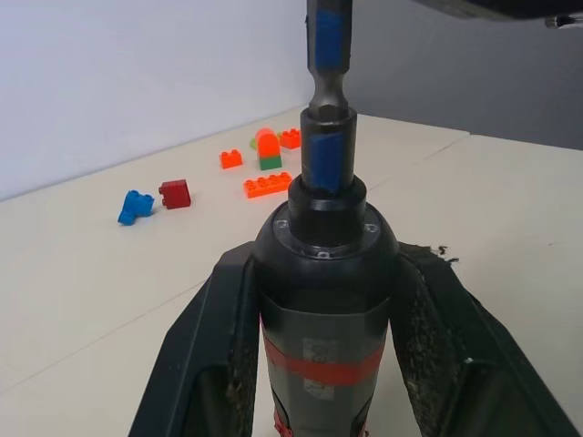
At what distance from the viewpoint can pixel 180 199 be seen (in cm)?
43.9

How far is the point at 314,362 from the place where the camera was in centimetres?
8.4

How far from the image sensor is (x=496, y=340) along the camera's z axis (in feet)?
0.204

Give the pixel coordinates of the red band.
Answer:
(325, 371)

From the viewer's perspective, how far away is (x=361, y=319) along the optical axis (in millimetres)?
77

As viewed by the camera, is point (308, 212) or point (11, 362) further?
point (11, 362)

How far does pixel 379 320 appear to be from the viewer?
8.1 cm

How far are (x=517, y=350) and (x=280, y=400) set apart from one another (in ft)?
0.204

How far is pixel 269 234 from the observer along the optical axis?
8.1cm

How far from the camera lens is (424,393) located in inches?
2.73

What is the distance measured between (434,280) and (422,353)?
0.014m

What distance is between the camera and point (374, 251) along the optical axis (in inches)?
2.98

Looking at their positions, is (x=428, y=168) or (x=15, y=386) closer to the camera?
(x=15, y=386)

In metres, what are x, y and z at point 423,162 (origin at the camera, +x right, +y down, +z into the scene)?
(0.178, -0.083, 0.504)

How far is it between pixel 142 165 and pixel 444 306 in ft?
1.994

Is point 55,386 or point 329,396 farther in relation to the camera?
point 55,386

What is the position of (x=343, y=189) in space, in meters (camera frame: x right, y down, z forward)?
(0.010, -0.006, 0.073)

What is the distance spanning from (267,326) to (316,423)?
3.2 centimetres
